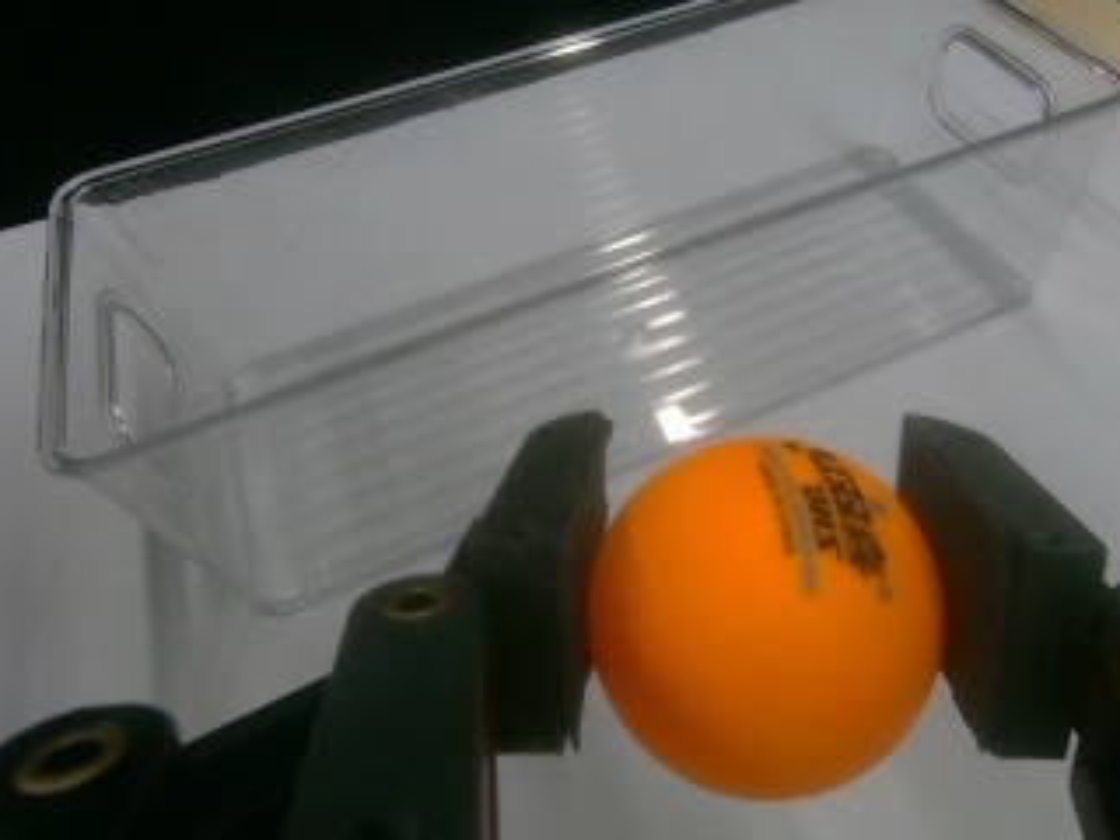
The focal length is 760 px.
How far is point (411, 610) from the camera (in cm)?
7.0
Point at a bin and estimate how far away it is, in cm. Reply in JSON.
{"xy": [540, 334], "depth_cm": 16.7}
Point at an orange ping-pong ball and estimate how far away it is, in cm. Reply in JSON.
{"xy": [764, 614], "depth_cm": 7.3}
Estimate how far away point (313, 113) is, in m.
0.200
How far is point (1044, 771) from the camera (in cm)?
16.6
